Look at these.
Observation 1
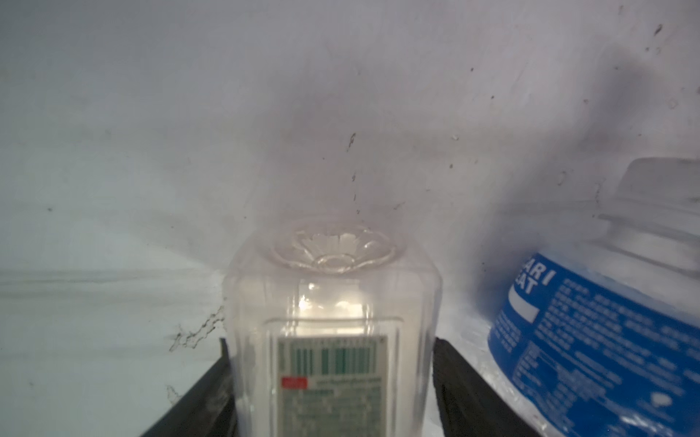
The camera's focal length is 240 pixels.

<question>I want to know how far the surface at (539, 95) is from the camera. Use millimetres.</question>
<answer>97 millimeters.</answer>
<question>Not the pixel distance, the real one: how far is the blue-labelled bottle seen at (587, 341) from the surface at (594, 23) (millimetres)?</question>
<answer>107 millimeters.</answer>
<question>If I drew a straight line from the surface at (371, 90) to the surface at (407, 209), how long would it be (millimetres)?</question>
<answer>48 millimeters.</answer>
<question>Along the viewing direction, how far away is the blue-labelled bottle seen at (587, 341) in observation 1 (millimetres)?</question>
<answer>76 millimeters.</answer>
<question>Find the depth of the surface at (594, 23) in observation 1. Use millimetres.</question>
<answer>92 millimeters.</answer>
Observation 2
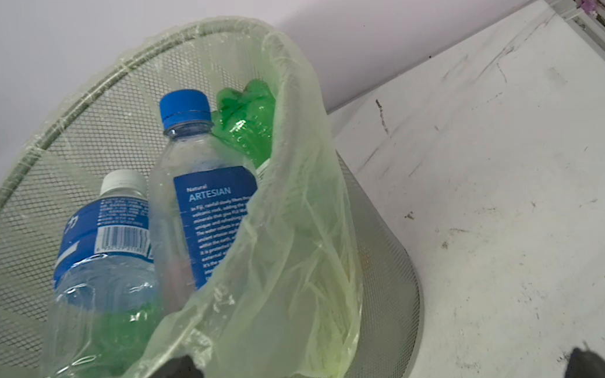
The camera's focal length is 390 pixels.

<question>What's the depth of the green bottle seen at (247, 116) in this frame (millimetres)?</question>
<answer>315 millimeters.</answer>
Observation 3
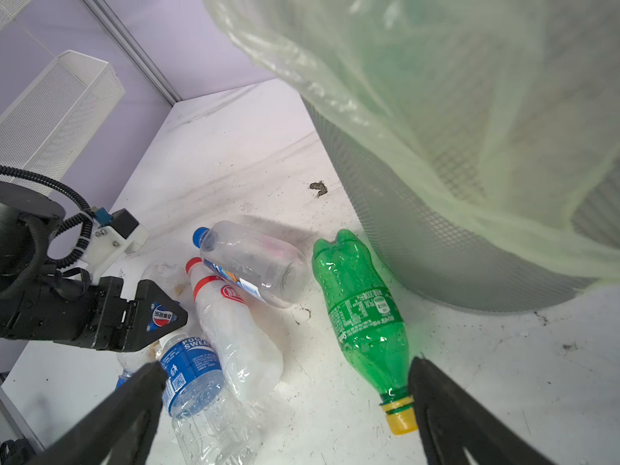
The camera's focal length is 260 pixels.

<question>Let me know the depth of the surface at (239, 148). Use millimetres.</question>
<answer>497 millimeters.</answer>
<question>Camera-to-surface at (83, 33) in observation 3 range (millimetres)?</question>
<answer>520 millimeters.</answer>
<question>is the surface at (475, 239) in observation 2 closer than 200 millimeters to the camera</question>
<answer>No.</answer>
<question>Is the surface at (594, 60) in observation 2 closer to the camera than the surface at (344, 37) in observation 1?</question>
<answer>No.</answer>
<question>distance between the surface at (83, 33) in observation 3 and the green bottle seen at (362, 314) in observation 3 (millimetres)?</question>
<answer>783 millimeters.</answer>
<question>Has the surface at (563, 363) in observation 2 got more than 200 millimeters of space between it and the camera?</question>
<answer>Yes.</answer>
